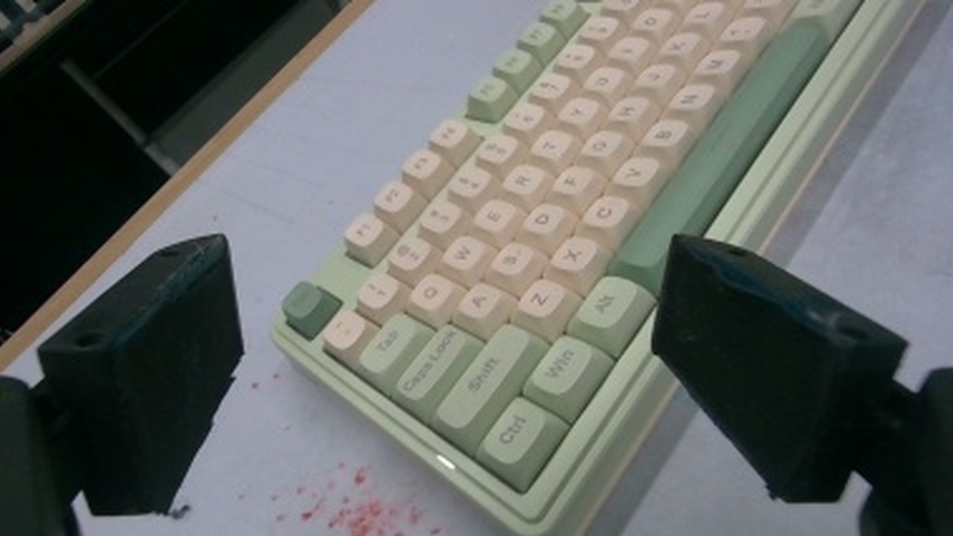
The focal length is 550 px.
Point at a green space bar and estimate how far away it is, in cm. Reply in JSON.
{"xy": [695, 195], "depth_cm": 17.0}
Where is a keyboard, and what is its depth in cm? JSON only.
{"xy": [644, 127], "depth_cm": 19.9}
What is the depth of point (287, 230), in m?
0.324
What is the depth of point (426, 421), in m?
0.171
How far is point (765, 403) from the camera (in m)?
0.077
